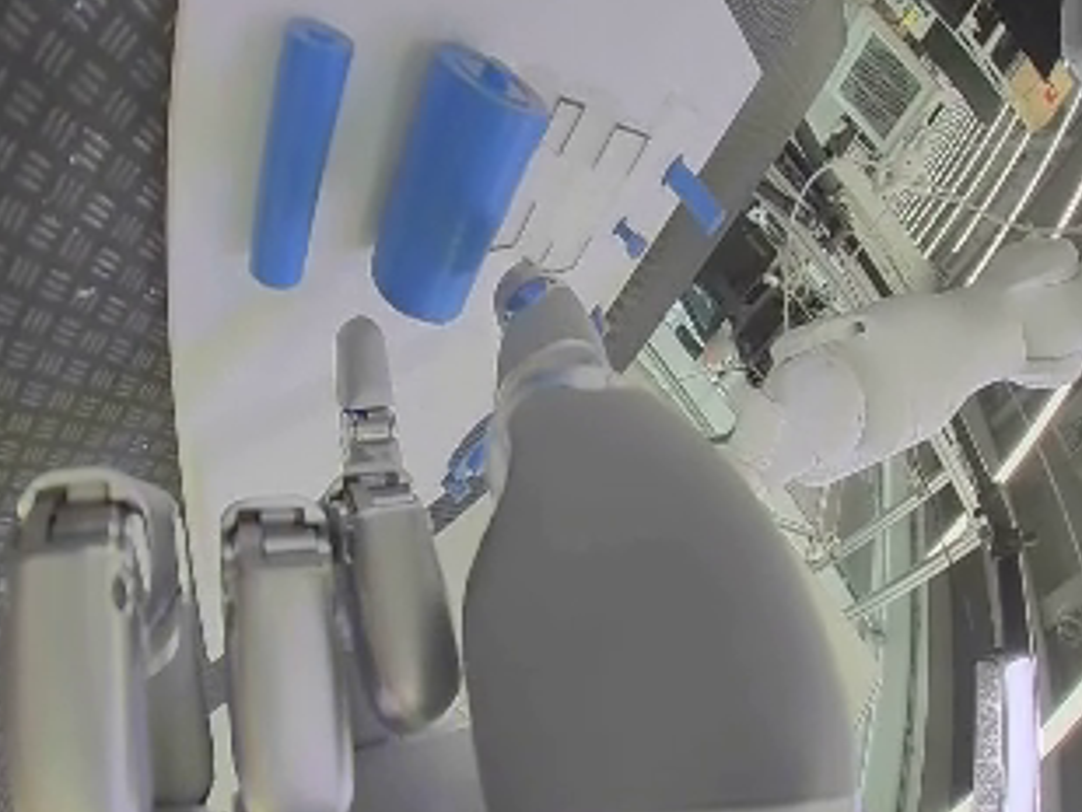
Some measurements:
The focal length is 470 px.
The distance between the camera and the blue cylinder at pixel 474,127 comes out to 10.4 centimeters.
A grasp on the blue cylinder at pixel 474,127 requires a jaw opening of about 3.2 centimeters.
